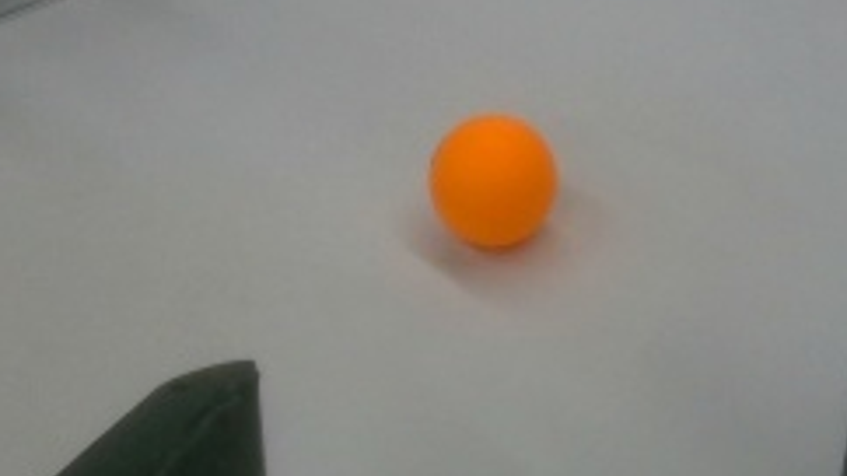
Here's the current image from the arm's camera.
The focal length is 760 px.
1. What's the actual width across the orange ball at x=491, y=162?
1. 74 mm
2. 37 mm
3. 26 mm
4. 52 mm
2
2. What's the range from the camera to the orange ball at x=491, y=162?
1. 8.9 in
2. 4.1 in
1
